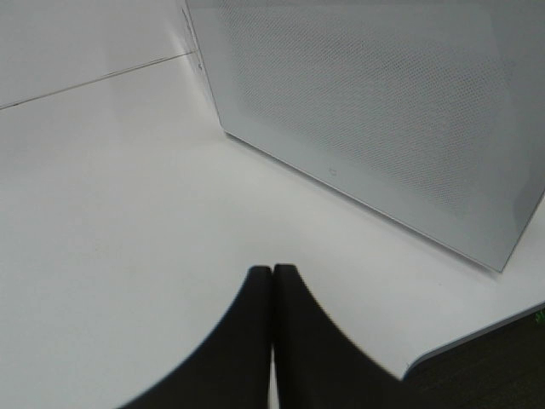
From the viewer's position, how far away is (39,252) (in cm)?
45.8

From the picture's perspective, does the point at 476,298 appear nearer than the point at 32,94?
Yes

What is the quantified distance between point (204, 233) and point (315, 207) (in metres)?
0.120

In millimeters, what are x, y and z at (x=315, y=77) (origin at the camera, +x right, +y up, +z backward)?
(37, 89, -346)

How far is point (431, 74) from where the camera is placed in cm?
26.6

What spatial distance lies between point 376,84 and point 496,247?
0.159 meters

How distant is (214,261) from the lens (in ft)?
1.376

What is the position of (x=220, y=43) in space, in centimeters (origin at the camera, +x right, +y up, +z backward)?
(-5.0, 14.2, -41.8)

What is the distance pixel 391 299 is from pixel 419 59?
207 mm

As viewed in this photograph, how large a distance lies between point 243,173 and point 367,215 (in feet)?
0.500

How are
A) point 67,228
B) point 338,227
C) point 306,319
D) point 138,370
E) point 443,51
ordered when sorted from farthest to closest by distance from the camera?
point 67,228
point 338,227
point 138,370
point 443,51
point 306,319

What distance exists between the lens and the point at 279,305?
94 mm

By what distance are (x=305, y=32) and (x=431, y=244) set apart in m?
0.227

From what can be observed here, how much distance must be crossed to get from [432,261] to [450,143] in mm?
139

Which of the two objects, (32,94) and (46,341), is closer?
(46,341)

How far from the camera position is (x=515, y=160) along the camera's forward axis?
0.265 meters

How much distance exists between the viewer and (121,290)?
0.412 meters

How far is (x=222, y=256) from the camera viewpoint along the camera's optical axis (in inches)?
16.58

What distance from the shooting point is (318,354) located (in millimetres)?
74

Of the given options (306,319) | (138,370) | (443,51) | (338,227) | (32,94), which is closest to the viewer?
(306,319)

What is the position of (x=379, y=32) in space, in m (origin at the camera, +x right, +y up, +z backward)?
(0.070, 0.099, -0.274)

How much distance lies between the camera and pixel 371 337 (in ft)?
1.146
